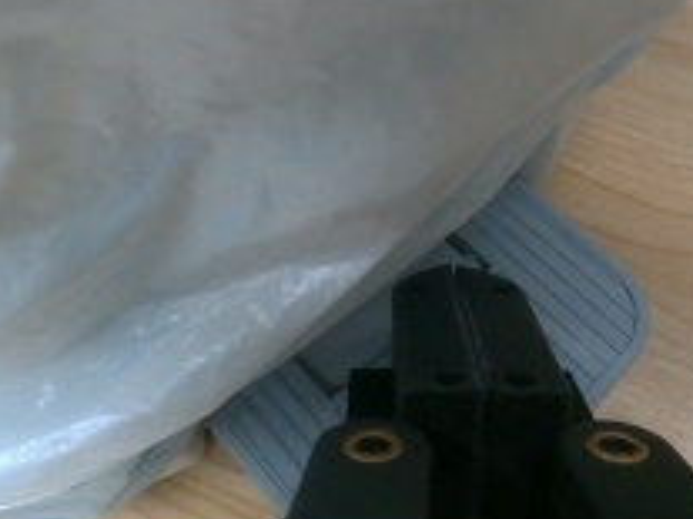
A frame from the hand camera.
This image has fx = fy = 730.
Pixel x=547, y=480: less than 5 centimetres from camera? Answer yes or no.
No.
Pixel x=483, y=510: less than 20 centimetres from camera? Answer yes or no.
Yes.
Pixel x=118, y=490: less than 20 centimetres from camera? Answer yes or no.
Yes.
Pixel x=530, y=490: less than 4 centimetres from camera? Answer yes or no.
No.
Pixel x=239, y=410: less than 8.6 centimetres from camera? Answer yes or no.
No.
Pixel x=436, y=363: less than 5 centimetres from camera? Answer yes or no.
No.
